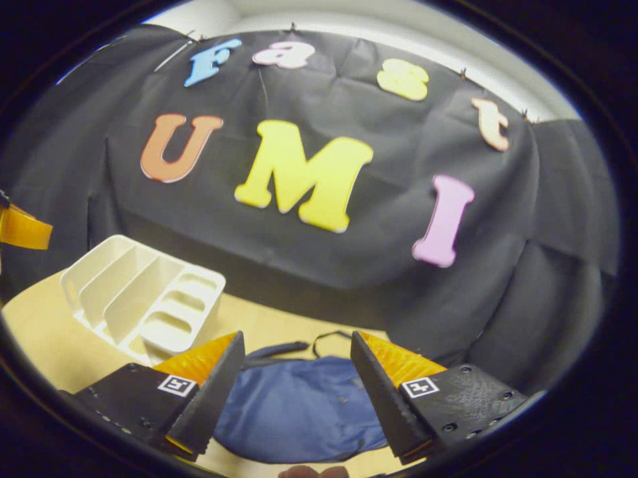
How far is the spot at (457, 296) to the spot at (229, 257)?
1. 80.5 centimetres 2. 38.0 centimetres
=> 1
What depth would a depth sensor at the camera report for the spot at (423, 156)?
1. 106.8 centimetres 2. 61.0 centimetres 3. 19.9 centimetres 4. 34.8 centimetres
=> 2
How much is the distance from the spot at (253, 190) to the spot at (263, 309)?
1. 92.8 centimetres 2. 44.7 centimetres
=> 2
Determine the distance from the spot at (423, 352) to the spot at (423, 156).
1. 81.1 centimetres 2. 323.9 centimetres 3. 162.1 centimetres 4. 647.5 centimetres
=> 1
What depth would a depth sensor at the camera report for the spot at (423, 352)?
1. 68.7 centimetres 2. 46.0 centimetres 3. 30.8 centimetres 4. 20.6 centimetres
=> 1
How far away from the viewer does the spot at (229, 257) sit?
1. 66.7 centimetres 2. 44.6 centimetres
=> 1
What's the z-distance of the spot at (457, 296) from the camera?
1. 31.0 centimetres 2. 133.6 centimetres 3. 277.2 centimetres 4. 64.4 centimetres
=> 4
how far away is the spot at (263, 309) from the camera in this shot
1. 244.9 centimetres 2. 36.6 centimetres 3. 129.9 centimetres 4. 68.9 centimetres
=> 4
